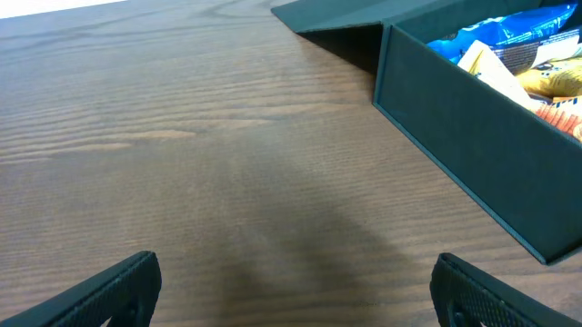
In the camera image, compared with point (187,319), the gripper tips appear higher.
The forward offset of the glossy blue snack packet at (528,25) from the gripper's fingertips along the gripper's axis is 23.0 centimeters.
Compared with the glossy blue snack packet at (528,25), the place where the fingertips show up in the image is lower.
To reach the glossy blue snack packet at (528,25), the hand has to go right.
